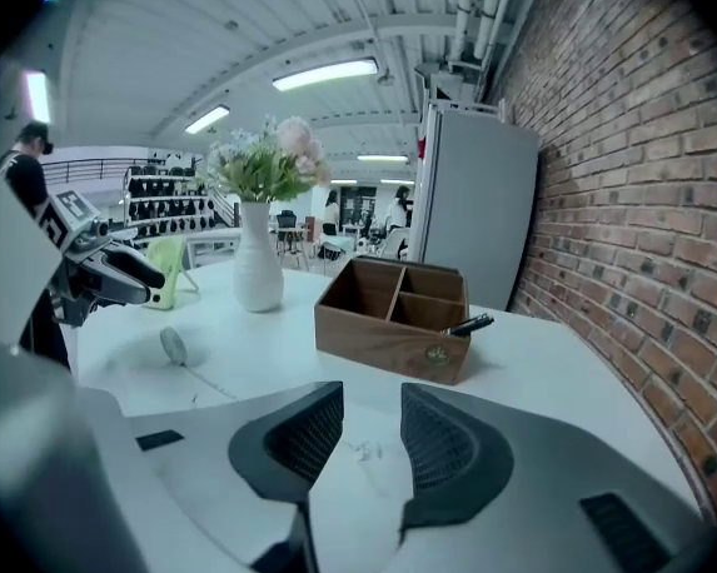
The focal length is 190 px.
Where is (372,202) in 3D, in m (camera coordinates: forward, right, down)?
(4.103, 0.296, -1.919)

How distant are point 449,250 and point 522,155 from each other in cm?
58.4

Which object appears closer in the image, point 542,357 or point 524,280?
point 542,357

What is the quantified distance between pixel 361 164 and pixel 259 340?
469.8 cm

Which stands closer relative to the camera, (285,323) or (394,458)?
(394,458)

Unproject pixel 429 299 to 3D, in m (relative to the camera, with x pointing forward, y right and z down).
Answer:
(0.239, 0.094, 0.017)

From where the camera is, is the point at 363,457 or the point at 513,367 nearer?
the point at 363,457

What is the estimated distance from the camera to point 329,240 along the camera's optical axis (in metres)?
2.501

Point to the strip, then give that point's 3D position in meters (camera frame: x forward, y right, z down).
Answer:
(213, 382), at (0.188, -0.179, 0.115)

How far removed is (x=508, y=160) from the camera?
0.618 meters

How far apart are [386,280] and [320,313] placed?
12.1 cm

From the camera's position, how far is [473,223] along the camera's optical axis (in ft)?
2.507

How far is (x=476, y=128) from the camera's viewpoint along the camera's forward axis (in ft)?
2.031

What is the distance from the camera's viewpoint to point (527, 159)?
1.908ft

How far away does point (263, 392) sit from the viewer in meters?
0.188

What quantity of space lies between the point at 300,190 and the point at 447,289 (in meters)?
0.299

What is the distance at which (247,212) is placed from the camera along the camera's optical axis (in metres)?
0.300

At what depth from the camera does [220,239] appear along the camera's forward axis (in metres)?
1.496

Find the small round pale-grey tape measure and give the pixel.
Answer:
(173,344)
